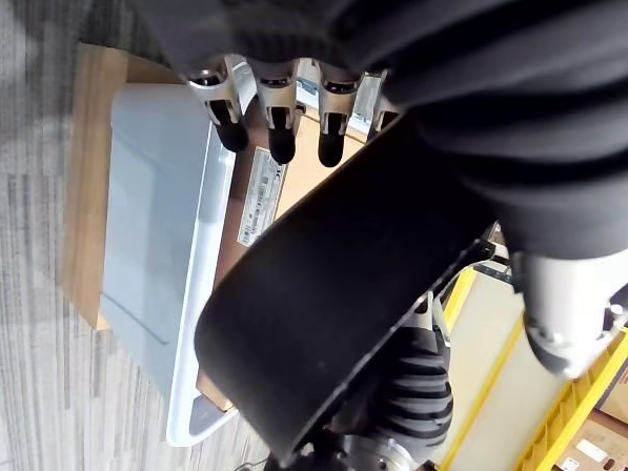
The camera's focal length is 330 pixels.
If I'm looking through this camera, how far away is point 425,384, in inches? It's about 8.2 inches away.
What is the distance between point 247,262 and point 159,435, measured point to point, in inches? Just about 52.1 inches.
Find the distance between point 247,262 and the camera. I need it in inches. 4.9 inches.
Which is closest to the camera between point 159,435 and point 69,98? Point 69,98 is closest.
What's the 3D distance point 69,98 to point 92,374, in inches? About 26.4 inches.
